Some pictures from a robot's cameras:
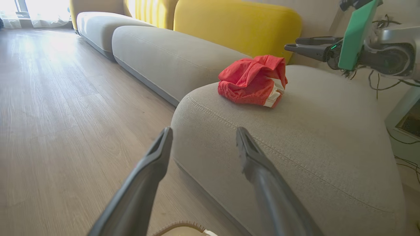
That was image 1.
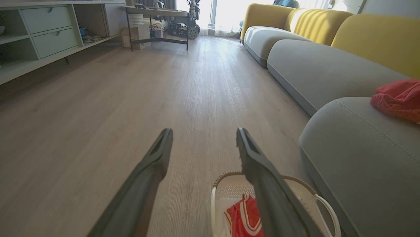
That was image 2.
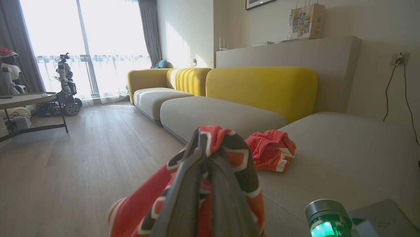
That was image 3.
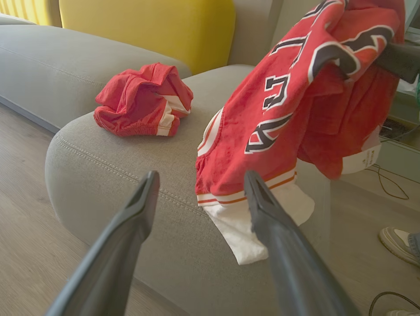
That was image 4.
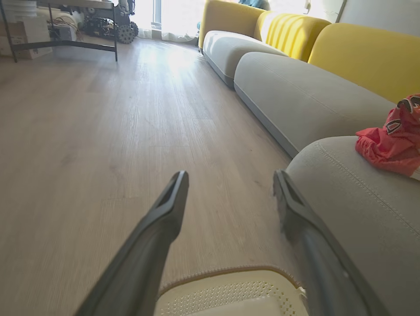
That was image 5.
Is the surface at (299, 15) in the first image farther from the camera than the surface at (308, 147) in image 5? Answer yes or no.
Yes.
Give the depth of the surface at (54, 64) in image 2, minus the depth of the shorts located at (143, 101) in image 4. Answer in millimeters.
1074
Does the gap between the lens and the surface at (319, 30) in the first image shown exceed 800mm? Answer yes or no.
Yes.
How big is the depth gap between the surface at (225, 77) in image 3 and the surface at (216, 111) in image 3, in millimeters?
495
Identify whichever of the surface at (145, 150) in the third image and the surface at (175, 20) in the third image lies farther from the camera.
surface at (175, 20) in the third image
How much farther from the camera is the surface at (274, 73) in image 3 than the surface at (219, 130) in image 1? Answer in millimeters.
913
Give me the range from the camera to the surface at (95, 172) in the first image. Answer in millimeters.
585
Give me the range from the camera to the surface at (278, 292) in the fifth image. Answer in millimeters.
408
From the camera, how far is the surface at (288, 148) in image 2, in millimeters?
822
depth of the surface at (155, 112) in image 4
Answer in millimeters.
376
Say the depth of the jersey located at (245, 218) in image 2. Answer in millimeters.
440
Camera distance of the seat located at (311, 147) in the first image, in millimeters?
317
